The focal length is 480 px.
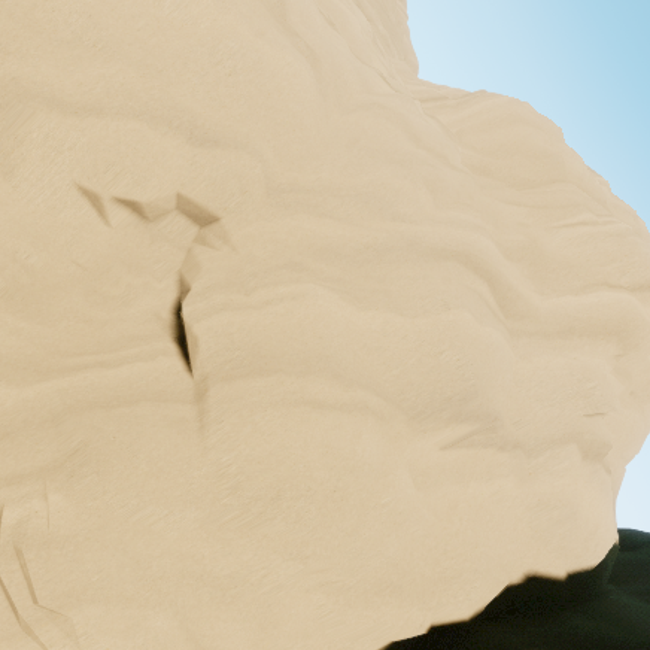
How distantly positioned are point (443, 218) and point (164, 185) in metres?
4.27

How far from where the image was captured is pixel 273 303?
6.44 metres

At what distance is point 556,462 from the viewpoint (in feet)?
22.4

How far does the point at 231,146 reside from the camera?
695cm

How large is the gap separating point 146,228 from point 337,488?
4854 mm

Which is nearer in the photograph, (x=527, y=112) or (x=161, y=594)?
(x=161, y=594)

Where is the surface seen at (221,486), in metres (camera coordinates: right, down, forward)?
(-1.19, 1.90, 5.59)

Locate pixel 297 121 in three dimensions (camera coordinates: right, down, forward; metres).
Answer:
(-0.39, -3.09, 7.42)

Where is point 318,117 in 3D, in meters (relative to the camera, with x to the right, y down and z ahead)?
(-0.08, -3.27, 7.68)

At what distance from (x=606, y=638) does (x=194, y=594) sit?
4871mm

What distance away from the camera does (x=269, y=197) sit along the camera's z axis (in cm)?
729

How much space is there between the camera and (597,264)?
8.13 meters

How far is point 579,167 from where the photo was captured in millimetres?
10343

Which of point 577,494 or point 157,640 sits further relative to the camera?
point 577,494

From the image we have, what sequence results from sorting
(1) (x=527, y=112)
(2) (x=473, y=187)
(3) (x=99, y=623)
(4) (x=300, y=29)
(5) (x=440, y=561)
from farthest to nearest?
(1) (x=527, y=112)
(2) (x=473, y=187)
(4) (x=300, y=29)
(5) (x=440, y=561)
(3) (x=99, y=623)

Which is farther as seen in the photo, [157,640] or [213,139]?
[213,139]

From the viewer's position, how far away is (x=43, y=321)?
712 cm

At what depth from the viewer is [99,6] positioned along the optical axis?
6.56m

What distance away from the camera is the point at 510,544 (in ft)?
21.8

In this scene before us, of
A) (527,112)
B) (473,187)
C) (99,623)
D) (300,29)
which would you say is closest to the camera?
(99,623)

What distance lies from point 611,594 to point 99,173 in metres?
9.79

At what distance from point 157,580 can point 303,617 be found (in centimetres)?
181

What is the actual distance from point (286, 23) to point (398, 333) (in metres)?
5.20
